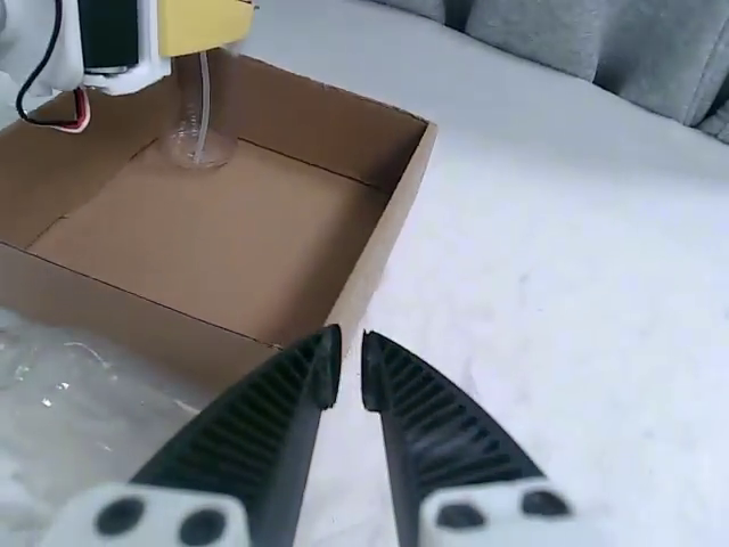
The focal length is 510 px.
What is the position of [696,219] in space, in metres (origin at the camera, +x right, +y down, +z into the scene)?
(0.215, -0.037, 0.346)

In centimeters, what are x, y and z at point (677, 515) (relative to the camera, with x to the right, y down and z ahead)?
(12.3, 9.8, 20.9)

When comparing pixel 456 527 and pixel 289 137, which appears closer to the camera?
pixel 456 527

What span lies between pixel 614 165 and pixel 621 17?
0.107m

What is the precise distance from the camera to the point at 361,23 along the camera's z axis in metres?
0.426

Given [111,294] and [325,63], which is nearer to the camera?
[111,294]

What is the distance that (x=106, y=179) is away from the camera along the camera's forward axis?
26.9 cm

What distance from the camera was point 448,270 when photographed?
0.271 metres

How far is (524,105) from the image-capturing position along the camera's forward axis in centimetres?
39.6

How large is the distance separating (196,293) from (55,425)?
7.8 cm

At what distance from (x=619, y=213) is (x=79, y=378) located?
0.312 metres

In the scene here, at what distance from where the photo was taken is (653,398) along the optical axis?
24.5 centimetres

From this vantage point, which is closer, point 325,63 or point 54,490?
point 54,490

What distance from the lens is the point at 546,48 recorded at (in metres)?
0.406

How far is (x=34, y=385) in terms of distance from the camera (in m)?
0.190

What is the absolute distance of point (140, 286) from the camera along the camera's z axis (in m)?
0.236

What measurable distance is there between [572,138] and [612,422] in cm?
22.5
